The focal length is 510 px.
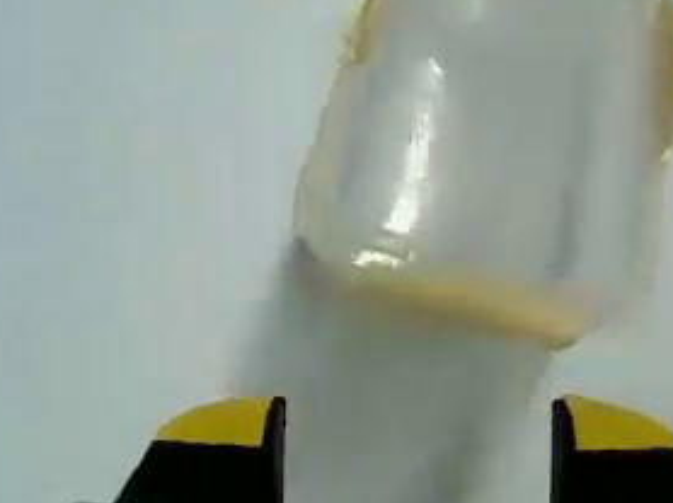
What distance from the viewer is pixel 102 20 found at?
23.2 centimetres

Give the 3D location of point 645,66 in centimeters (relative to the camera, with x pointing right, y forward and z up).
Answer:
(16.5, 22.6, 9.6)

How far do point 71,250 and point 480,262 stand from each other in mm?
177

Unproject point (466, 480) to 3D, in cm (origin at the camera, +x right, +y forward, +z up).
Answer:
(4.8, 18.8, -9.4)

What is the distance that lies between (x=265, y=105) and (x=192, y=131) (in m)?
0.035

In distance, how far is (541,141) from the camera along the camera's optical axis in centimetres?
21.7

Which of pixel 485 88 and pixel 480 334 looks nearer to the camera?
pixel 480 334

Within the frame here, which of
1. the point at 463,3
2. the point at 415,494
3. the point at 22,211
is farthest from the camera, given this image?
the point at 463,3

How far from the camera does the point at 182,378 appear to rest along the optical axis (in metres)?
0.196

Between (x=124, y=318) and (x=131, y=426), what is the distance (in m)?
0.045

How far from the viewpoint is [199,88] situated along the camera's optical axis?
0.222 meters

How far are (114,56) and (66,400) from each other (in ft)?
0.531

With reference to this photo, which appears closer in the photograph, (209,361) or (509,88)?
(209,361)

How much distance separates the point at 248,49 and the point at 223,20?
2.3 centimetres

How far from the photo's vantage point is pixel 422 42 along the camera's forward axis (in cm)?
22.7

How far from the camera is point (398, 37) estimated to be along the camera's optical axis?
228 millimetres

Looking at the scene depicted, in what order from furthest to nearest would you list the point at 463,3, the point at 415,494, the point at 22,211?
1. the point at 463,3
2. the point at 22,211
3. the point at 415,494

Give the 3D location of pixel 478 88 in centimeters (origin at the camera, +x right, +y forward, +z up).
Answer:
(6.5, 22.3, 7.5)

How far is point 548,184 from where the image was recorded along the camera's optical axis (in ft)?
0.698

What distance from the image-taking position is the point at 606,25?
231 mm

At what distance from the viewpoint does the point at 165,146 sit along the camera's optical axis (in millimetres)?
217

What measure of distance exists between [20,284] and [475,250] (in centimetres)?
20.3
